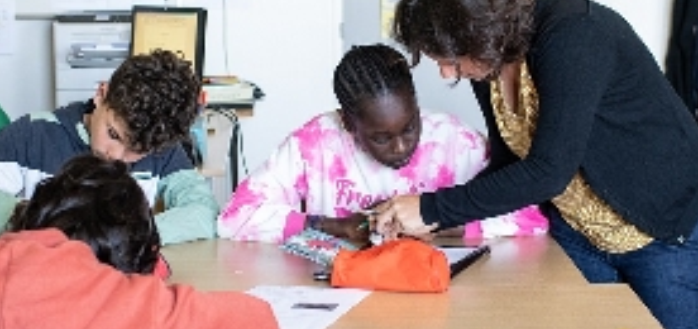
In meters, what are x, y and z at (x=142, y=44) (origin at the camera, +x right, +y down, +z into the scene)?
(-0.67, -0.39, 4.64)

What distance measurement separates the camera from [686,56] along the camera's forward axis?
5.17 m

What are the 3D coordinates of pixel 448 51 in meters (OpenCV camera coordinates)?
(0.16, -0.18, 2.33)

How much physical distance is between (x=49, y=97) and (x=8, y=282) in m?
3.62

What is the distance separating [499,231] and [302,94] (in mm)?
2592

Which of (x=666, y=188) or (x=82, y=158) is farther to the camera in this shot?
(x=666, y=188)

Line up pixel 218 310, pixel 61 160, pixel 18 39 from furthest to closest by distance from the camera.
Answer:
pixel 18 39
pixel 61 160
pixel 218 310

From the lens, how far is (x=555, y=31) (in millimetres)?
2315

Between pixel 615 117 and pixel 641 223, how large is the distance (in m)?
0.20

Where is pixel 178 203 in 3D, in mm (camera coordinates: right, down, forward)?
(-334, 77, 2785)

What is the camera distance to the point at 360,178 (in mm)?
2819

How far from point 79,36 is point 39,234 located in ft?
10.7

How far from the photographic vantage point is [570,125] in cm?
231

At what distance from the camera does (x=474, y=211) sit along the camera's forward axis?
2.45 m

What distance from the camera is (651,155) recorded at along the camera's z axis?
96.3 inches

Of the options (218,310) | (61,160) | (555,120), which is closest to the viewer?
(218,310)

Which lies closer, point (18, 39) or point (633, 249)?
point (633, 249)

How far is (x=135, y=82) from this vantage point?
8.54 feet

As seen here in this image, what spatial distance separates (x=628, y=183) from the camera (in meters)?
2.44

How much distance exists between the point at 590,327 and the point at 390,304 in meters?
0.32

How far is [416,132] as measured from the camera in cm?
269

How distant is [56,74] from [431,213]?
2.79m
